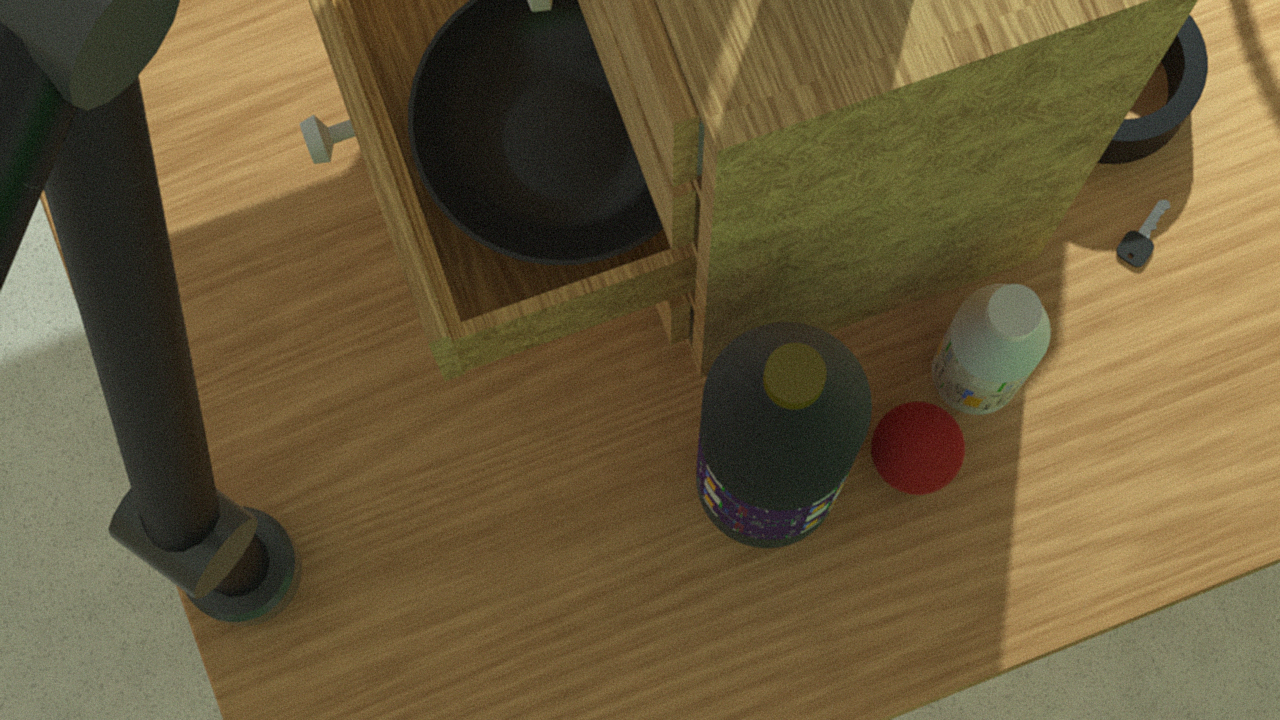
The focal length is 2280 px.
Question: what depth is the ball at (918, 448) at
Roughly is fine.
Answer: 135cm

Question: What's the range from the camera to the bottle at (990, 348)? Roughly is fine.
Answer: 129cm

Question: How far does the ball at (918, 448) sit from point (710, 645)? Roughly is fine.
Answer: 18cm

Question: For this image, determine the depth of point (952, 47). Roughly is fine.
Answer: 97cm

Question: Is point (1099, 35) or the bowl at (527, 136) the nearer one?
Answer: point (1099, 35)

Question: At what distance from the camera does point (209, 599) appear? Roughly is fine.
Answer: 136cm

